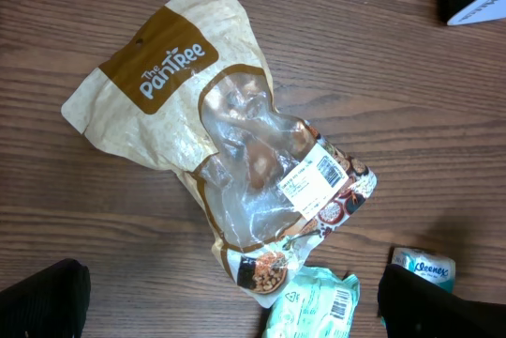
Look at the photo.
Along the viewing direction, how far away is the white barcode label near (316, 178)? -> 23.2 cm
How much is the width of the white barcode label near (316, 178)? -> 4.8 cm
